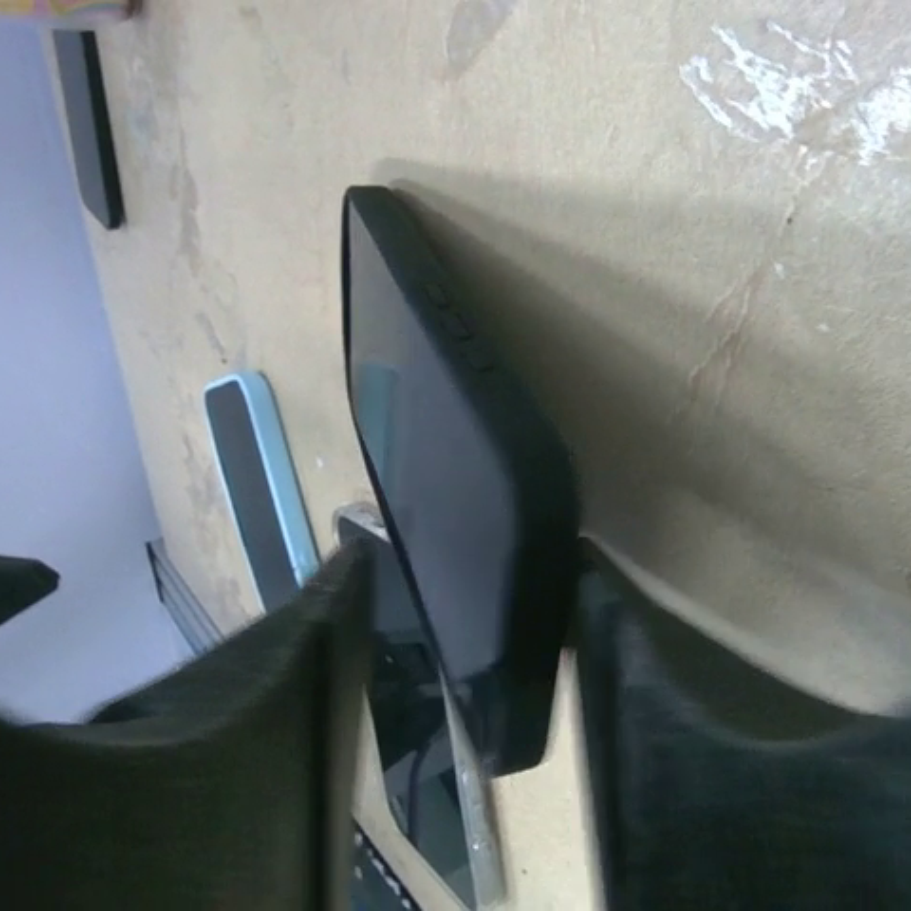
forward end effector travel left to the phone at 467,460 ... 1 centimeter
